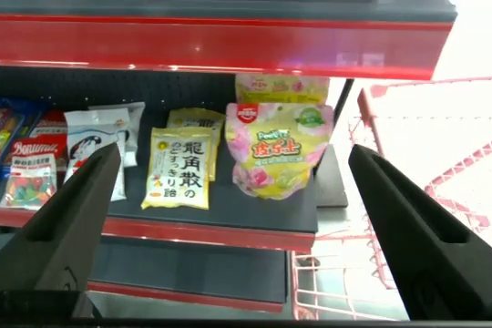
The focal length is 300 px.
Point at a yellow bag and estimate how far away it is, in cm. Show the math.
Position in the image: (178, 179)
Edges: (148, 166), (208, 170)
Apparent size = √((208 − 148)² + (170 − 166)²) = 60 px
Real size ≈ 12.6 cm
Depth = focal length × real size ÷ apparent size = 300 × 12.6 ÷ 60 = 63.0 cm
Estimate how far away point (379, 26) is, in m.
0.218
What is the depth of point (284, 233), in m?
0.579
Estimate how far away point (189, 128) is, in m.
0.654
